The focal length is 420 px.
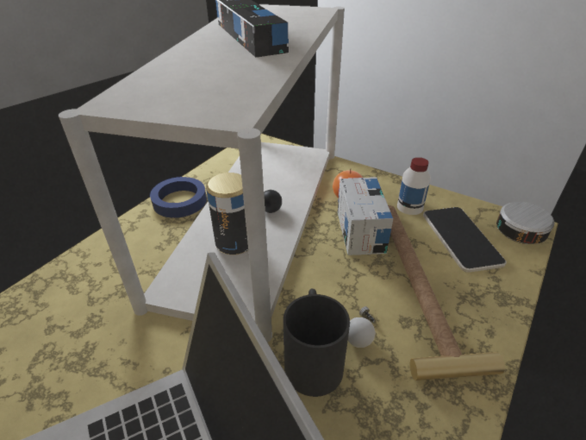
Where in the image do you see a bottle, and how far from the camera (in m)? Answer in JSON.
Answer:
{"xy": [414, 187], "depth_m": 0.756}

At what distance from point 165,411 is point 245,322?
20.2 centimetres

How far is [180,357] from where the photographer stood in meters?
0.550

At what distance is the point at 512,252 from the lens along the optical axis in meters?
0.711

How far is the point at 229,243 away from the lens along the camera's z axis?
2.168 ft

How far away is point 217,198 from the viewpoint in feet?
1.996

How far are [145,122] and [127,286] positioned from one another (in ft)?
0.851

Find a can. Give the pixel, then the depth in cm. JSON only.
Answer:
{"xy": [525, 223], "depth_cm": 71.7}

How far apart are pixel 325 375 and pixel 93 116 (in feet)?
1.234

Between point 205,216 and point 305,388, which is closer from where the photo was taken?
point 305,388

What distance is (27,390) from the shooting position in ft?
1.681

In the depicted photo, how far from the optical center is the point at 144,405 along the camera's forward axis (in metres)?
0.484

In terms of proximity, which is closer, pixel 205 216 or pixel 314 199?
pixel 205 216

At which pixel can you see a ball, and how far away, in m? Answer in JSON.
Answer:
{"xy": [272, 201], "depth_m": 0.742}

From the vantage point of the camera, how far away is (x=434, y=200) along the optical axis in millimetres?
829

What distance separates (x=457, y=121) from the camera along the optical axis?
1113 mm

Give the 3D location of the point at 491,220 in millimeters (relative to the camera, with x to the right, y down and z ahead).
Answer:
(368, 1, 779)

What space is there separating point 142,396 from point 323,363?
8.83 inches

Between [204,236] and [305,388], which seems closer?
[305,388]

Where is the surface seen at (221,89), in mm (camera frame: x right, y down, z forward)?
(-81, -147, 471)
